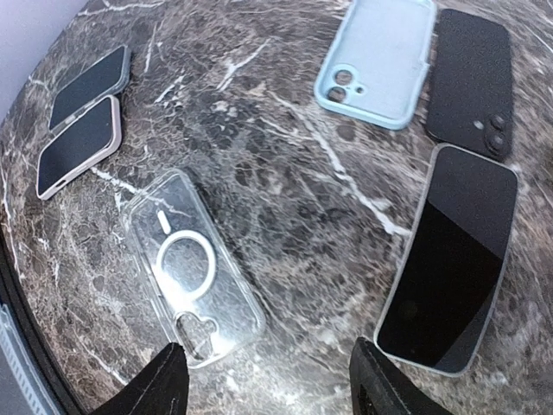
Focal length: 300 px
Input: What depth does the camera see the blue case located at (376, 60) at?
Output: approximately 208mm
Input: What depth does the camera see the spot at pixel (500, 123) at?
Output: approximately 165mm
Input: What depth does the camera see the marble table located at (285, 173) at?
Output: approximately 214mm
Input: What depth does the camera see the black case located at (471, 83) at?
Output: approximately 179mm
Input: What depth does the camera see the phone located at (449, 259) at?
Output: approximately 163mm
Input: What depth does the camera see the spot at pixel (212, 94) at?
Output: approximately 251mm
